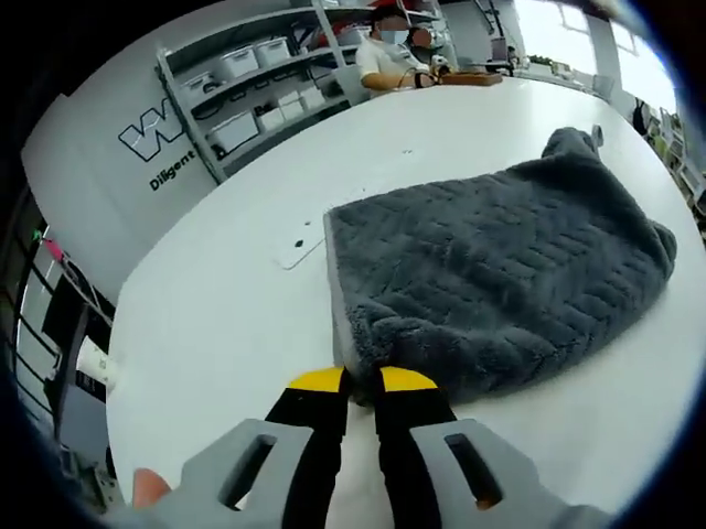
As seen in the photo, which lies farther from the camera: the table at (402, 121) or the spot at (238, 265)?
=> table at (402, 121)
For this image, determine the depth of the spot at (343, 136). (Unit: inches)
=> 20.7
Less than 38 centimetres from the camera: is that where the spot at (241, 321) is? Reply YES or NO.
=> YES
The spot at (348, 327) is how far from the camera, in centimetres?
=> 11.5
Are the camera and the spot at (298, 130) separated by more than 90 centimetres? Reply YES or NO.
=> YES
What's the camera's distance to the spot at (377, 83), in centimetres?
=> 97.6
